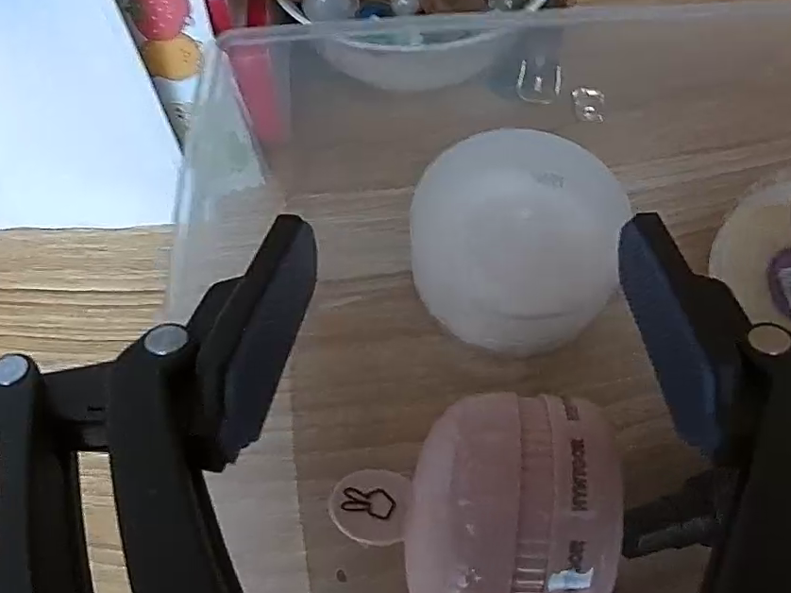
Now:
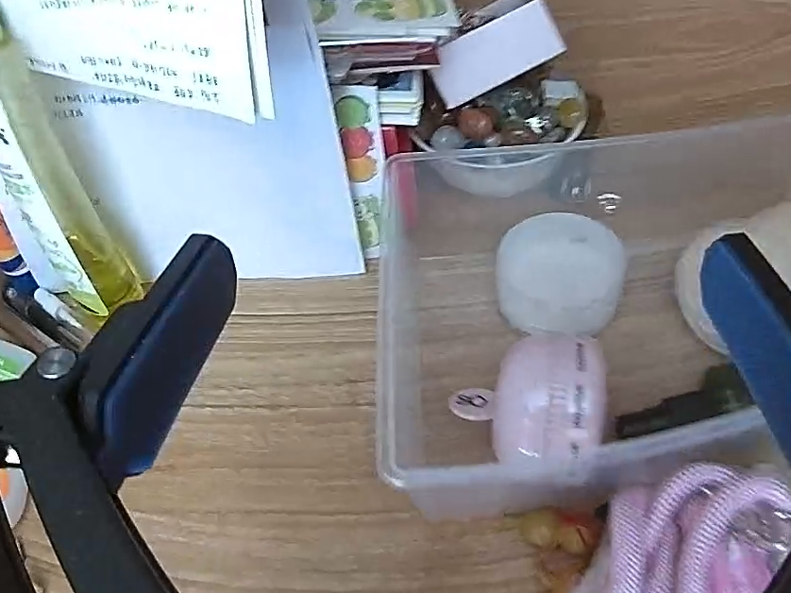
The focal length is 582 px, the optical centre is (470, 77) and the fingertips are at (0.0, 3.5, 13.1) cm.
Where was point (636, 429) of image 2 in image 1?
[657, 539]
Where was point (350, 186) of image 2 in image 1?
[157, 87]
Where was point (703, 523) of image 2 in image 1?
out of view
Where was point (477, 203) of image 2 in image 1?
[383, 102]
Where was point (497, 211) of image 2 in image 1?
[417, 114]
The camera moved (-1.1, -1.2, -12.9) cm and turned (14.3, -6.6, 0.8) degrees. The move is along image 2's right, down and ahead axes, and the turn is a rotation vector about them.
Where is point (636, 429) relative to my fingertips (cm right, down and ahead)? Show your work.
Match in image 1: (657, 539)
Lens distortion: too large to triangulate
Depth ≈ 19.4 cm
Right of the camera ≈ 6.6 cm
Down from the camera ≈ 14.0 cm
From the fingertips = (right, down, depth) - fingertips = (6.6, 14.0, 19.4) - (0.0, 3.5, 13.1) = (6.6, 10.5, 6.3) cm
Between the fingers? no
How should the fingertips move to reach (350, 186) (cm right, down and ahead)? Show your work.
Match in image 1: (157, 87)
Lens distortion: too large to triangulate
Depth ≈ 28.9 cm
Right of the camera ≈ -6.1 cm
Down from the camera ≈ 5.6 cm
From the fingertips = (right, down, depth) - fingertips = (-6.1, 5.6, 28.9) - (0.0, 3.5, 13.1) = (-6.1, 2.1, 15.8) cm
Between the fingers? no
